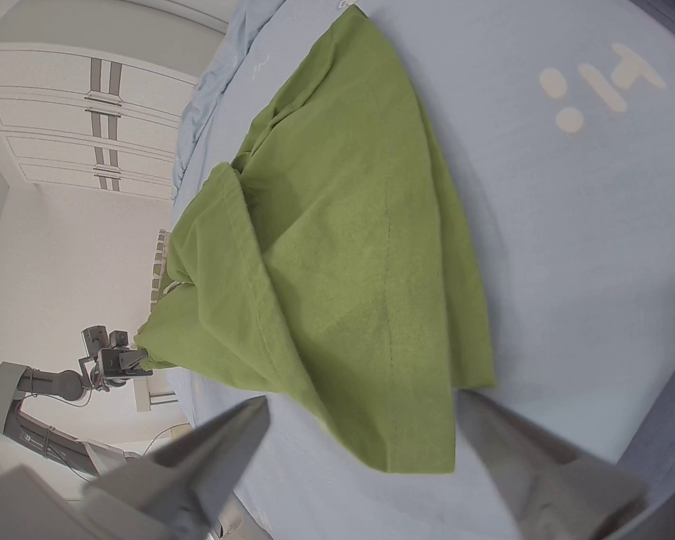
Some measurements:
the point at [505, 96] depth from viewpoint (centimetres)	7.3
the point at [446, 56] vs the point at [238, 63] closest	point at [446, 56]
the point at [156, 125] depth from viewpoint (centimetres)	123.6
estimated depth of the point at [177, 165] (centimetres)	96.1
true distance the point at [435, 405] to the point at [369, 84] (centimetres)	15.9
the point at [369, 84] observed depth (centimetres)	12.0
distance from the point at [446, 56] to the point at [177, 165] (centimetres)	121.8
camera-to-point at [435, 405] distance (centimetres)	7.3
